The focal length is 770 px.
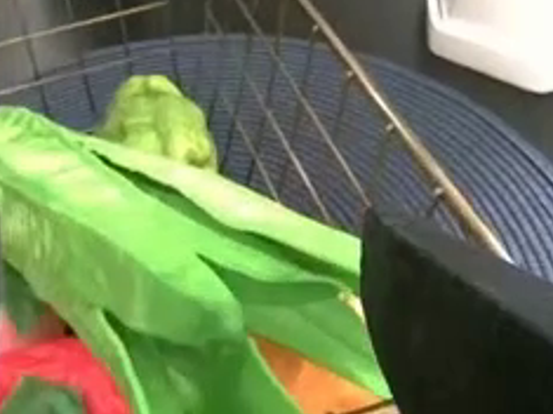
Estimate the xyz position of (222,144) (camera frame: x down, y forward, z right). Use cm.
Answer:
(-3.3, 41.1, -3.0)

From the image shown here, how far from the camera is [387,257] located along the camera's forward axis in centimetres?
10.0

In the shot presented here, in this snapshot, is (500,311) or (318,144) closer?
(500,311)

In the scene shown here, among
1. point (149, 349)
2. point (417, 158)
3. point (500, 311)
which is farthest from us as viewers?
point (417, 158)

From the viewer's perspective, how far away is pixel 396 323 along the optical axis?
0.10 meters

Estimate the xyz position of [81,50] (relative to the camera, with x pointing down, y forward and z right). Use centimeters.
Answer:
(-10.1, 47.5, -12.6)

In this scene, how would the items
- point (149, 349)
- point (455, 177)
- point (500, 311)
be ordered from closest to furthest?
point (500, 311) → point (149, 349) → point (455, 177)

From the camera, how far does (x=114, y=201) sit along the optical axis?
0.682 feet

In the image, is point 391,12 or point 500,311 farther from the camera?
point 391,12

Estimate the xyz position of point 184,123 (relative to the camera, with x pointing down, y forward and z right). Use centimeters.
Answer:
(-3.7, 33.5, -4.1)

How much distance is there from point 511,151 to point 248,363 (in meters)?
0.26

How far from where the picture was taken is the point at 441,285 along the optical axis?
89 millimetres

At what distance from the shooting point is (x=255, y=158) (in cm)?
40.2

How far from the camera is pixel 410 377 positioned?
0.10 m

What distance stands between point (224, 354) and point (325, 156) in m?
0.23

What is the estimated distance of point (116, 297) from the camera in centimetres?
18.9

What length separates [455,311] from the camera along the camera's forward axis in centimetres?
8.7

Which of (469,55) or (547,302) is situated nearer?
(547,302)

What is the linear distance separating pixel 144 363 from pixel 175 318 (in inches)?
0.81

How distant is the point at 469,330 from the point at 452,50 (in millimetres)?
381

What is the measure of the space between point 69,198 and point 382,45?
29.6 cm

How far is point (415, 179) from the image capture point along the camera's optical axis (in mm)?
392

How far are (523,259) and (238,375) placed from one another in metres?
0.21
